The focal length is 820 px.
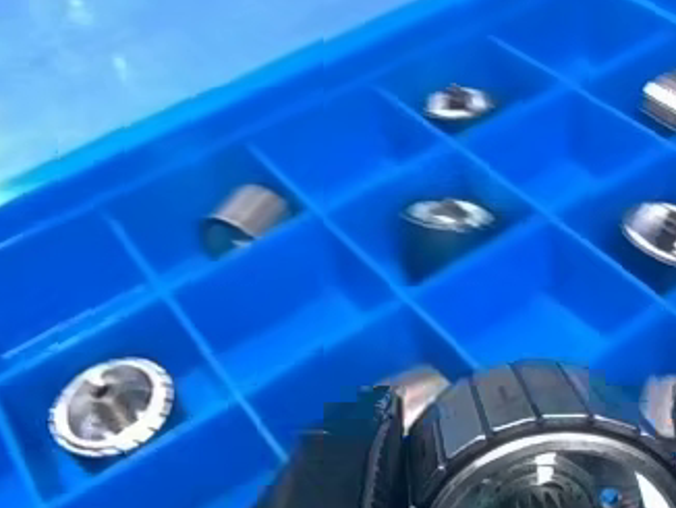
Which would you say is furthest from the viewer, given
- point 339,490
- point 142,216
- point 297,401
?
point 142,216

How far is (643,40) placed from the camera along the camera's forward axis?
0.320 metres

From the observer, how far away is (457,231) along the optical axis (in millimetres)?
271

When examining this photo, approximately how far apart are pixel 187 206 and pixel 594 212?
14.0cm

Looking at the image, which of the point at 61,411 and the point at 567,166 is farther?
the point at 567,166

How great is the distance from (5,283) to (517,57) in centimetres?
20.2

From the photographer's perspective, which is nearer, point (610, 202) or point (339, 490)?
point (339, 490)

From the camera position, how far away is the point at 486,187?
0.279 meters

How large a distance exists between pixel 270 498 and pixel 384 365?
0.171 meters

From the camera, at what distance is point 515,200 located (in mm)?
267

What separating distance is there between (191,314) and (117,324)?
23 millimetres

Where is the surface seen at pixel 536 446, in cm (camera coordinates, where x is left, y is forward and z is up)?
(-2.0, 8.1, -2.0)

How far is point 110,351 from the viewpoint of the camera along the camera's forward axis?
252mm

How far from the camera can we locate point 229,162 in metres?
0.299

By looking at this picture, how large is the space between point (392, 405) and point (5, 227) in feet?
0.692

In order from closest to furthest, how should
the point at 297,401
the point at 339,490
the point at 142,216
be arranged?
the point at 339,490, the point at 297,401, the point at 142,216

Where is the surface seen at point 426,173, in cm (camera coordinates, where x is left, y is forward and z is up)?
(-3.1, 28.5, 2.8)

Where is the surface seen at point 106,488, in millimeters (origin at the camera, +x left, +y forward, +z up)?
(58, 212, -59)

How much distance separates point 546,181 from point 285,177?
98mm

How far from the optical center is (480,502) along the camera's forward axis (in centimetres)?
8.4

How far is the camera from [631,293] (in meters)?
0.238

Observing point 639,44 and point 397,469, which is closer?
point 397,469

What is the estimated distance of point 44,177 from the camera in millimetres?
273
